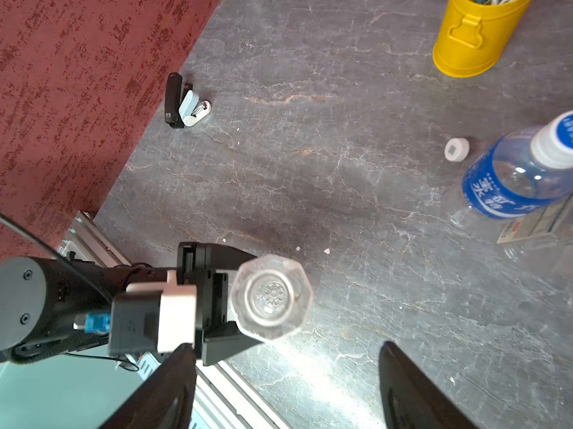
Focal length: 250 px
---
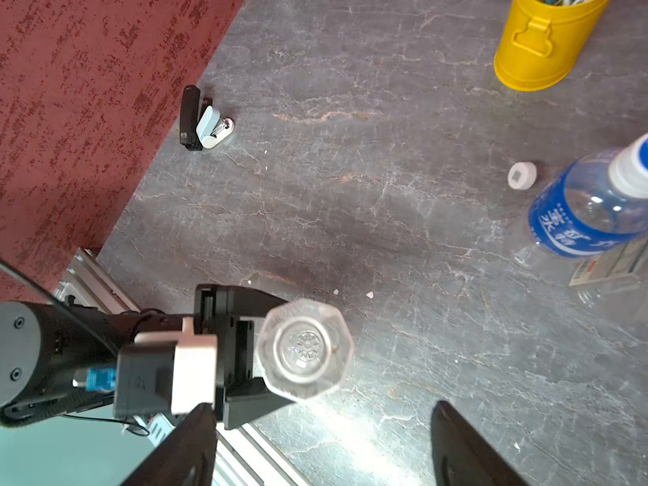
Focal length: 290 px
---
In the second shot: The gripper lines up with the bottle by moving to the right.
